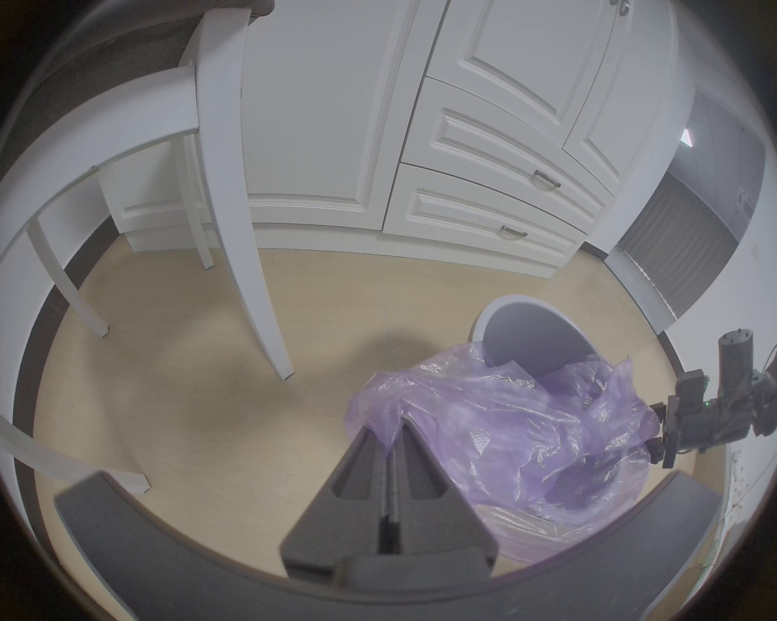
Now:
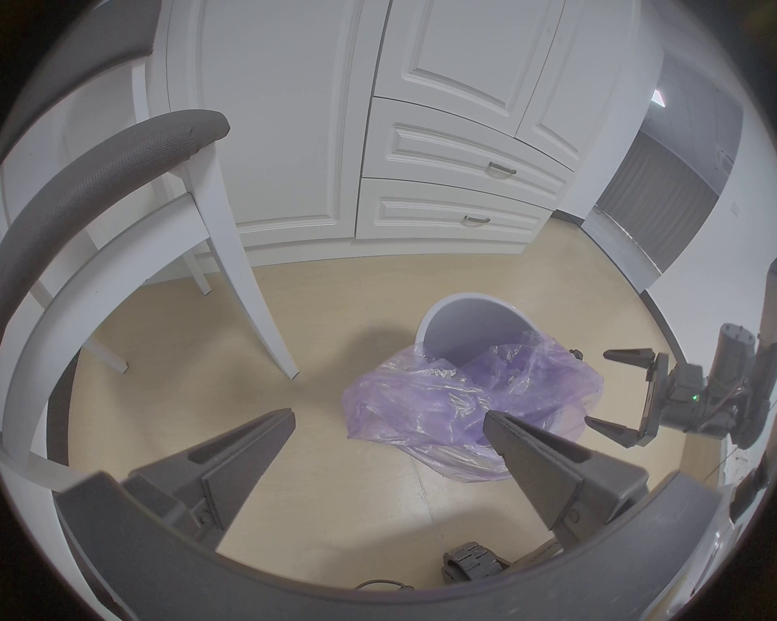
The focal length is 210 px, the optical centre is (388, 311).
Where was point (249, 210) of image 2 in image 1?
[269, 180]
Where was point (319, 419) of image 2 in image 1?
[310, 434]
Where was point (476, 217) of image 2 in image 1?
[514, 229]
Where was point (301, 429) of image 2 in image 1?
[286, 443]
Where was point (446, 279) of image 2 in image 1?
[475, 293]
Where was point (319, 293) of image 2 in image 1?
[332, 286]
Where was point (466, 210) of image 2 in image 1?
[505, 220]
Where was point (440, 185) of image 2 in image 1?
[482, 186]
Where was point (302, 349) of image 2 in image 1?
[302, 346]
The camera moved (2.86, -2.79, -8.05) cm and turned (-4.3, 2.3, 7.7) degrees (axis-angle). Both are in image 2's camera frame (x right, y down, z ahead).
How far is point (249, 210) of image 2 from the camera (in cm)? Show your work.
In image 1: (269, 180)
Lens distortion: too large to triangulate
Depth ~ 41.7 cm
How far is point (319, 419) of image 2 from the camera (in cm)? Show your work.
In image 1: (310, 434)
Lens distortion: too large to triangulate
Depth ~ 37.2 cm
